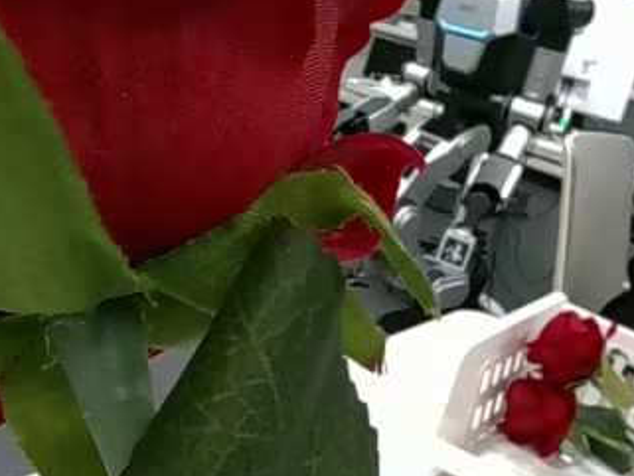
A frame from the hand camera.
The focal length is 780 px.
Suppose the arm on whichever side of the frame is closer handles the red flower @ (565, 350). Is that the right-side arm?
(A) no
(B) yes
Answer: (B)
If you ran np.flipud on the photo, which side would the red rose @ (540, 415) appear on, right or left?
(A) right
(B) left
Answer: (A)
